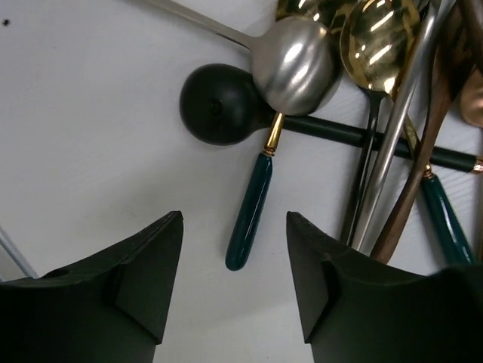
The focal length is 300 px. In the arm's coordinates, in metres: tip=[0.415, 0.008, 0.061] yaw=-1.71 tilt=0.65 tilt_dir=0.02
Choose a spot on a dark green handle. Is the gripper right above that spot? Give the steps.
Dark green handle: at (244, 234)
Going straight down, the gripper lands at: (242, 195)
Gap right in the picture ~ 0.000 m
Gap up in the picture ~ -0.025 m
Picture right, in the arm's axes = (cos(yaw), sin(yaw)) = (cos(-1.71), sin(-1.71)) = (-0.139, -0.990)
Picture up, in the arm's axes = (-sin(yaw), cos(yaw)) = (0.990, -0.139)
Move = gap right * picture right + gap up * picture up = 0.000 * (-0.139, -0.990) + (-0.025) * (0.990, -0.139) = (-0.025, 0.003) m
Goal = tip + move = (0.415, 0.008) + (-0.025, 0.003) = (0.390, 0.011) m
Length of the move = sqrt((-0.025)**2 + 0.003**2) = 0.025 m
Lined up (within 0.02 m)? 0.025 >= 0.02, so no
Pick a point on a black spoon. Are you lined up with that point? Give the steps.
Black spoon: at (222, 107)
Going straight down, the gripper lands at: (242, 195)
Gap right in the picture ~ -0.009 m
Gap up in the picture ~ 0.054 m
Picture right, in the arm's axes = (cos(yaw), sin(yaw)) = (cos(-1.71), sin(-1.71)) = (-0.139, -0.990)
Picture up, in the arm's axes = (-sin(yaw), cos(yaw)) = (0.990, -0.139)
Move = gap right * picture right + gap up * picture up = -0.009 * (-0.139, -0.990) + 0.054 * (0.990, -0.139) = (0.055, 0.001) m
Goal = tip + move = (0.415, 0.008) + (0.055, 0.001) = (0.470, 0.009) m
Length of the move = sqrt(0.055**2 + 0.001**2) = 0.055 m
Lined up (within 0.02 m)? 0.055 >= 0.02, so no
